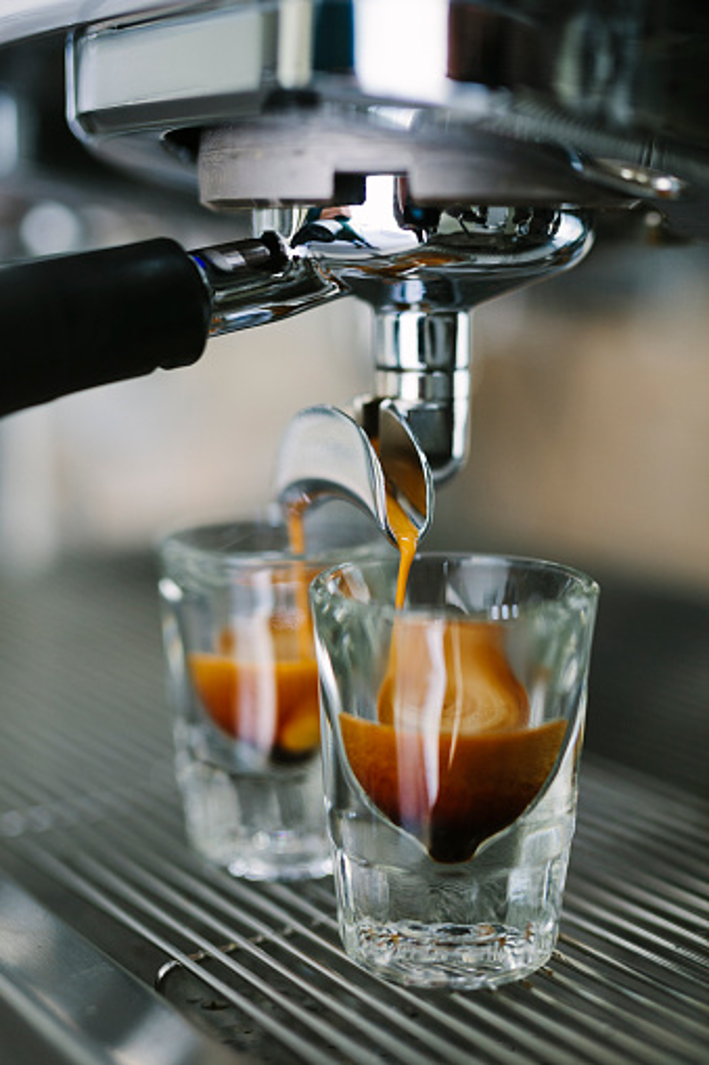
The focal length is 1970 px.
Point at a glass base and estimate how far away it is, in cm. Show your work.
Location: (448, 953)
Opposite edges: (346, 948), (549, 955)
Span in pixels = √((549 − 346)² + (955 − 948)²) = 203 px
Real span ≈ 3.6 cm
Depth = focal length × real span / span in pixels = 1970 × 3.6 / 203 = 34.9 cm
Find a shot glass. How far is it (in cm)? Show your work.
Location: (452, 760)
Opposite edges: (444, 986), (456, 555)
Span in pixels = √((456 − 444)² + (986 − 555)²) = 431 px
Real span ≈ 7.5 cm
Depth = focal length × real span / span in pixels = 1970 × 7.5 / 431 = 34.3 cm
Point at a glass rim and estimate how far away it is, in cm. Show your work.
Location: (448, 557)
Opposite edges: (310, 584), (592, 578)
Span in pixels = √((592 − 310)² + (584 − 578)²) = 282 px
Real span ≈ 5.1 cm
Depth = focal length × real span / span in pixels = 1970 × 5.1 / 282 = 35.6 cm
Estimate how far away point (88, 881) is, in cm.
39.3
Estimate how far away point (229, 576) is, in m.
0.418
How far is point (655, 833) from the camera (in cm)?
41.0
